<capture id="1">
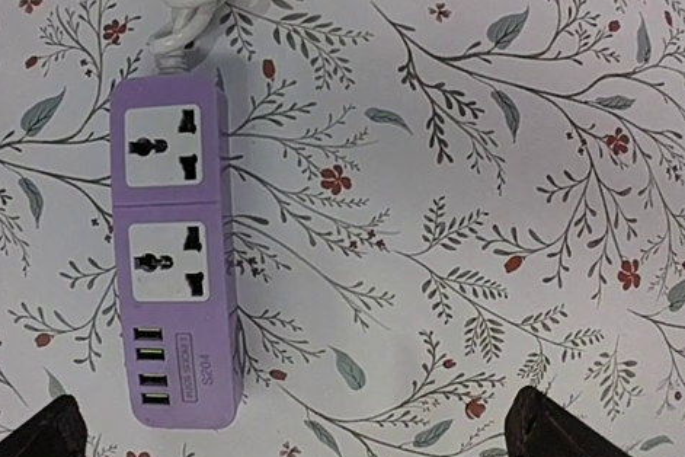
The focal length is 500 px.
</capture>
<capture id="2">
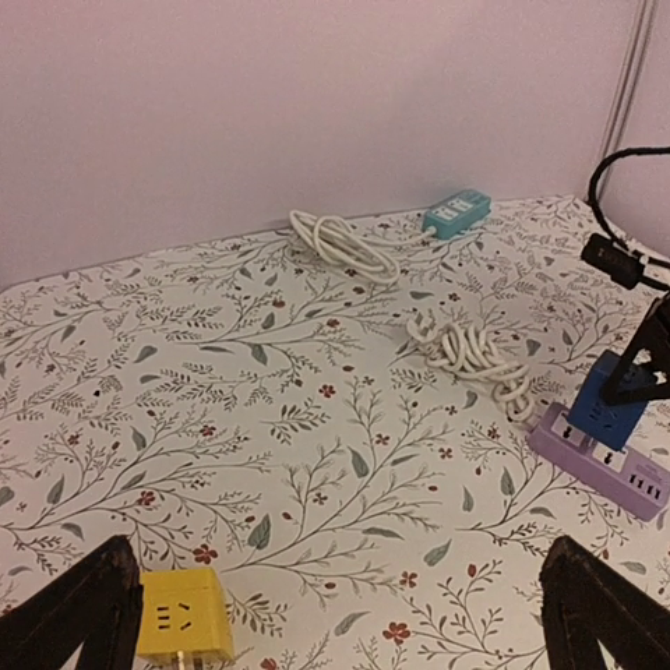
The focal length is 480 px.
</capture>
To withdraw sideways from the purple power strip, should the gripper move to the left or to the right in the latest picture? left
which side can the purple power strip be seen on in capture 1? left
